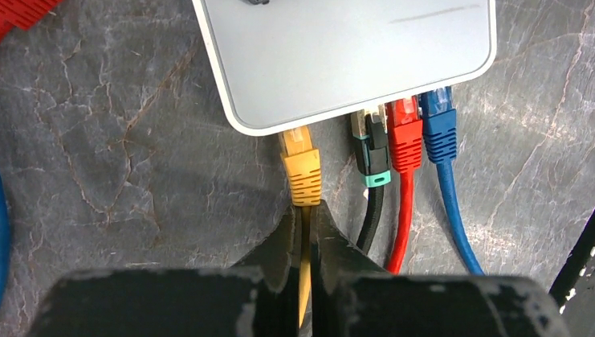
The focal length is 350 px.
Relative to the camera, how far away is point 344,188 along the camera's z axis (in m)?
0.156

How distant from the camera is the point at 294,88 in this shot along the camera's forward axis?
113mm

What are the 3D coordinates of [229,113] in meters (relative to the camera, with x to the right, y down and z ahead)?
(-0.022, -0.017, 0.111)

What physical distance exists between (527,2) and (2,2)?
19.5cm

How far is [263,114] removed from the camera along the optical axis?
0.114 meters

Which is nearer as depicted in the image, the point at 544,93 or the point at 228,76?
the point at 228,76

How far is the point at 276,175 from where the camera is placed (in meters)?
0.147

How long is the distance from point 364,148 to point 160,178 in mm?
80

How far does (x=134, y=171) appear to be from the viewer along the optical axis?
0.436 feet

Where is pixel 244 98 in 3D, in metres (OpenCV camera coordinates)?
(-0.017, -0.022, 0.112)

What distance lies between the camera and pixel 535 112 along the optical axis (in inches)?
6.66

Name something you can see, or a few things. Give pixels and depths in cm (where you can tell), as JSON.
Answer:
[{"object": "yellow cable", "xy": [306, 269]}, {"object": "black plug", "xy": [373, 153], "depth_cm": 13.9}, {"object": "switch port", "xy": [287, 127], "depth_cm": 11.6}]

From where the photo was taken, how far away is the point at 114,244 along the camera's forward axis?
0.140m

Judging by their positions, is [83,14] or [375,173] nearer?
[83,14]

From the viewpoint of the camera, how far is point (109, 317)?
0.032 metres

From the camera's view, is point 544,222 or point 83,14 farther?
point 544,222

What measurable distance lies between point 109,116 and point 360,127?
9.2cm

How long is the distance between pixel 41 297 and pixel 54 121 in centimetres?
7.0
